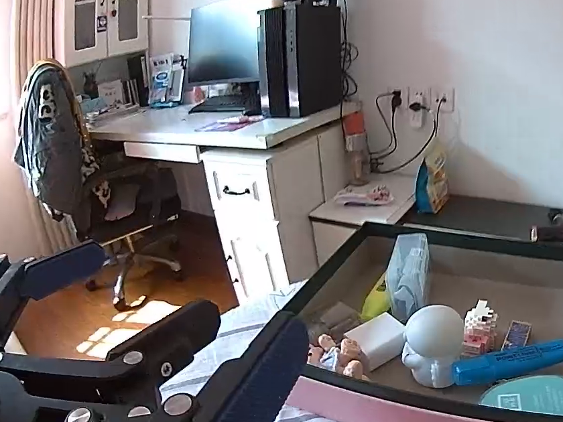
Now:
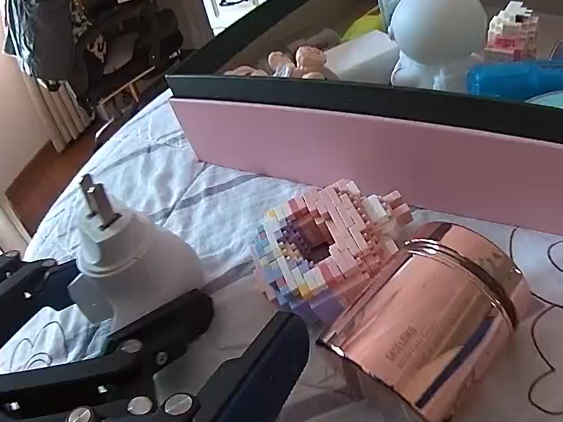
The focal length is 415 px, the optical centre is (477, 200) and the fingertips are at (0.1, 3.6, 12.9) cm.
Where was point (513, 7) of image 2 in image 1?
[481, 306]
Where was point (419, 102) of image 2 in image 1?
[423, 401]
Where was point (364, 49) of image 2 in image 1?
[380, 331]
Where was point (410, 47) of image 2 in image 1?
[416, 349]
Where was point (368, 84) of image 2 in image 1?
[391, 378]
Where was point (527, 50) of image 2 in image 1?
[490, 342]
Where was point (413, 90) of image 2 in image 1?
[419, 384]
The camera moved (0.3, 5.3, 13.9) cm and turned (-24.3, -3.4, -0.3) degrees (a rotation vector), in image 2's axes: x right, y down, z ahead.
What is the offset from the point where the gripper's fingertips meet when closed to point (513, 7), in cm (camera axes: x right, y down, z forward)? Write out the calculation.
Same point in image 1: (481, 306)
Lens distortion: too large to triangulate
Depth by eye ≈ 22.3 cm
Right of the camera ≈ 2.1 cm
Down from the camera ≈ -11.3 cm
Offset = (right, down, depth) - fingertips = (2.1, -11.3, 22.3) - (0.1, 3.6, 12.9) = (2.0, -14.9, 9.4) cm
Is that point where the fingertips would close? no
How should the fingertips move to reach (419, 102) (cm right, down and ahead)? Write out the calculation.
Same point in image 1: (423, 401)
Lens distortion: too large to triangulate
Depth by eye ≈ 14.2 cm
Right of the camera = (x - centre x) * depth / focal length = (419 - 477) * 14.2 / 415 = -2.0 cm
Down from the camera = (y - centre y) * depth / focal length = (102 - 200) * 14.2 / 415 = -3.4 cm
Offset = (right, down, depth) - fingertips = (-2.0, -3.4, 14.2) - (0.1, 3.6, 12.9) = (-2.1, -7.0, 1.3) cm
Is that point where the fingertips would close? no
